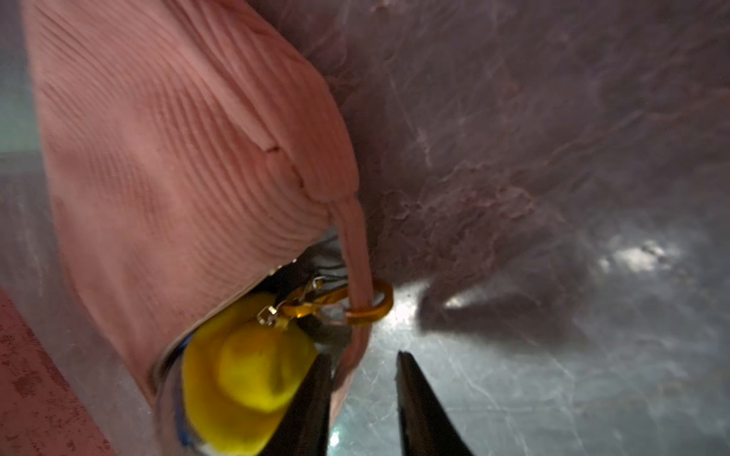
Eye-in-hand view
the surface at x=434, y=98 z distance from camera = 77 millimetres
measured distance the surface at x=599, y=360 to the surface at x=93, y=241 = 212 millimetres
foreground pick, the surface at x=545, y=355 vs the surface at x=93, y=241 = The surface at x=545, y=355
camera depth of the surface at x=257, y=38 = 73 millimetres
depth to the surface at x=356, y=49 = 82 millimetres
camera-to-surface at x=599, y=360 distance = 80 millimetres
